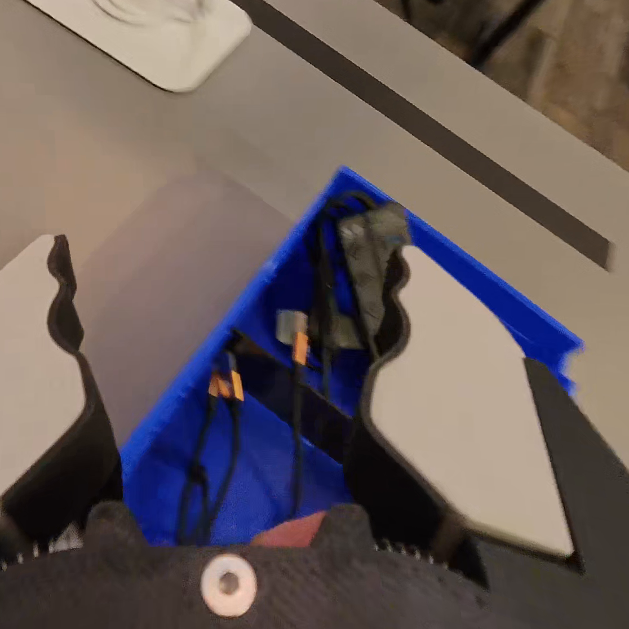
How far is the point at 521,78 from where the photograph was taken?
2.050 metres

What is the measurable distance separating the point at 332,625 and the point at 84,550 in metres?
0.028

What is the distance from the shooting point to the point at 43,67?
1.169 ft

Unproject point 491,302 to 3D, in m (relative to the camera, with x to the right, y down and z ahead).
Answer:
(0.124, -0.012, 0.363)

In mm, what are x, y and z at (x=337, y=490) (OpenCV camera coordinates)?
(13, 125, 353)

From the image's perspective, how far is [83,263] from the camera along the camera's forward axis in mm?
320

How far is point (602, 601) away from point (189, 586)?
0.155 feet

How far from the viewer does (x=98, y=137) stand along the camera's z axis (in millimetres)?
359

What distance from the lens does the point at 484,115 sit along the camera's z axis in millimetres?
599

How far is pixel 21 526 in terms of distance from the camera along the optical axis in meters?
0.058

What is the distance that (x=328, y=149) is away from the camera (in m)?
0.469

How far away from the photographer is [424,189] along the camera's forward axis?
50.6 centimetres

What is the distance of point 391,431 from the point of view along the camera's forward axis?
7.7 centimetres

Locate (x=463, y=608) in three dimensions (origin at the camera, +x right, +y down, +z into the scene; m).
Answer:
(0.015, 0.030, 0.055)
